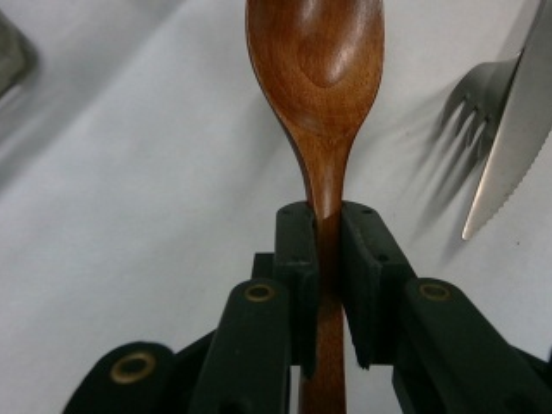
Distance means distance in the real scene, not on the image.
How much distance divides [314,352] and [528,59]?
0.142 meters

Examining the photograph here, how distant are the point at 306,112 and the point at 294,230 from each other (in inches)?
1.09

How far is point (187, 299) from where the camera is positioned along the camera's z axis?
0.129 meters

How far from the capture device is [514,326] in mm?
134

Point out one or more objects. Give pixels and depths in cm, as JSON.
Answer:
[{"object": "wooden spoon", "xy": [319, 78], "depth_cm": 8.7}, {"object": "fork", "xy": [470, 95], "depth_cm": 14.7}, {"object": "knife", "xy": [521, 121], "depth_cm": 13.4}]

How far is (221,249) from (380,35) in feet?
0.274

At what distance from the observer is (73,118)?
136mm

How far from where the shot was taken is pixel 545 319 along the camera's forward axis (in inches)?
5.31

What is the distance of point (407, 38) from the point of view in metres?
0.150

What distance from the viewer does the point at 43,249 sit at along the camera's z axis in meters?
0.129

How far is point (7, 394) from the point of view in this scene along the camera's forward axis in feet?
0.396

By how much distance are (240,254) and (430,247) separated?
0.070 meters

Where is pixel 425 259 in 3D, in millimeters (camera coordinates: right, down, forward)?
(55, 19, 136)

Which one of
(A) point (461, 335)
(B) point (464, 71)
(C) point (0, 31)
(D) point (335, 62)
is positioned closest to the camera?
(A) point (461, 335)

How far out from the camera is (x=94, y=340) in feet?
0.410

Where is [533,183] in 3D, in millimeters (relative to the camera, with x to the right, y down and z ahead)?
(103, -9, 143)

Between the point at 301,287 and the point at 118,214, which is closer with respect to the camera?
the point at 301,287

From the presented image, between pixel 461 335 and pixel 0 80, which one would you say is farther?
pixel 0 80
